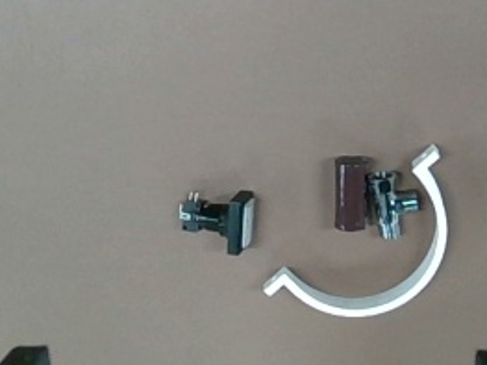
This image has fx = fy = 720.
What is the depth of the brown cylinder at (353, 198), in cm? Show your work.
Real span ≈ 6.5 cm
Opposite edges: (353, 156), (353, 230)
Apparent span = 230 - 156 = 74 px
Distance from the camera = focal length × real span / apparent span = 720 × 6.5 / 74 = 63.2 cm
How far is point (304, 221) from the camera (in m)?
0.651
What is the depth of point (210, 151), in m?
0.642
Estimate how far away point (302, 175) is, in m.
0.642
